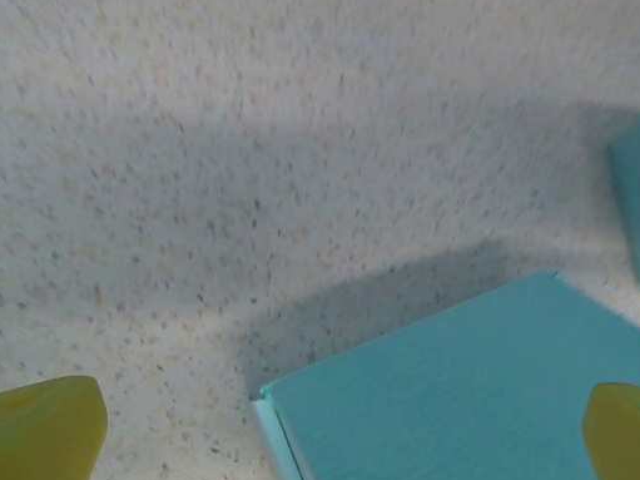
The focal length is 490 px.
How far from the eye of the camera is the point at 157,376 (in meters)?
0.221

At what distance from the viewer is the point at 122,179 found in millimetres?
252

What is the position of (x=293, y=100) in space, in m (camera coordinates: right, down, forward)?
(-0.016, -0.083, 0.289)

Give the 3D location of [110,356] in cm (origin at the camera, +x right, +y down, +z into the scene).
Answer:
(-9.3, 5.2, 22.1)

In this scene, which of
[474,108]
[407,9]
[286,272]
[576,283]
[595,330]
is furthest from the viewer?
[407,9]

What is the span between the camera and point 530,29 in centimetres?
35.1

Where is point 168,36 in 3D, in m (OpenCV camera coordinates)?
(-0.091, -0.121, 0.290)

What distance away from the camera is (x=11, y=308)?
22.1cm

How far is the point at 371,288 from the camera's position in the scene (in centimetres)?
25.4

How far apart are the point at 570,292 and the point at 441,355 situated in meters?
0.071

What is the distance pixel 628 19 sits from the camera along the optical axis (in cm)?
37.8

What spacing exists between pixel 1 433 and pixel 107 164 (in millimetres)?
205

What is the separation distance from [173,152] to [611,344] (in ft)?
0.737

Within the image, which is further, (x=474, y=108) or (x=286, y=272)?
(x=474, y=108)

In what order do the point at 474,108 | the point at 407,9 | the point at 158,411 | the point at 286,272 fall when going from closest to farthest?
the point at 158,411 → the point at 286,272 → the point at 474,108 → the point at 407,9

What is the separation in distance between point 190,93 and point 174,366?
151 mm

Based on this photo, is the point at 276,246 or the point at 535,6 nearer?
the point at 276,246

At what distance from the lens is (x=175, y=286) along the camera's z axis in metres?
0.237

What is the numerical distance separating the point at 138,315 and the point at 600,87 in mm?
342

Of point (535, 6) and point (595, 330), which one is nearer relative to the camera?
point (595, 330)

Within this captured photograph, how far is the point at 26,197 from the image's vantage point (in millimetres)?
240

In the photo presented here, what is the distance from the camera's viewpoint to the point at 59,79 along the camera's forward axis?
0.267m

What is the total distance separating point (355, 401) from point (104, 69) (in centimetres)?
22.6
